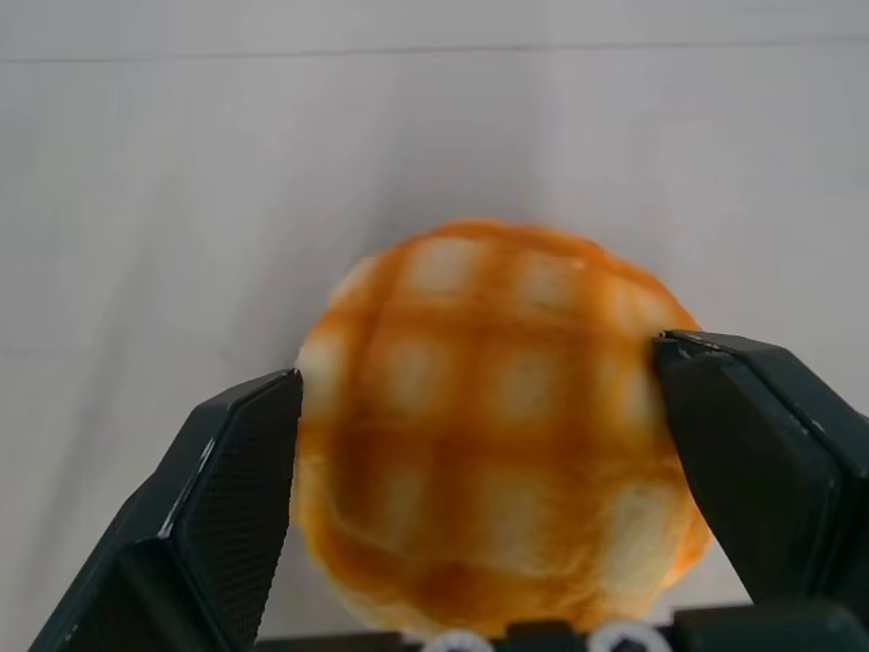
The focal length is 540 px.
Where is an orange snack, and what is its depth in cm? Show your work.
Pixel: (489, 433)
Opposite edges: (298, 437), (663, 420)
Size in pixels = √((663 − 298)² + (437 − 420)²) = 365 px
True size ≈ 6.2 cm
Depth = focal length × true size / size in pixels = 540 × 6.2 / 365 = 9.2 cm
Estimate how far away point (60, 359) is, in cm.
13.5
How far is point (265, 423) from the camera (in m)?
0.08
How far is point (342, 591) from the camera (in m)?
0.09
